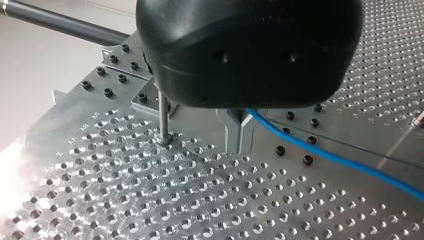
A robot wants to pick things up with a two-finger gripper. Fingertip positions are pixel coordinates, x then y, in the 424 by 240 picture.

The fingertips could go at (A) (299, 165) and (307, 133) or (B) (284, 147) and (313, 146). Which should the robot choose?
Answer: A

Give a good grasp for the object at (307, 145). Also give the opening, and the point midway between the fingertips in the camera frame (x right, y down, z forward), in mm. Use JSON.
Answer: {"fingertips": [[298, 162], [299, 132]], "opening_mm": 46, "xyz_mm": [93, 19, 337]}

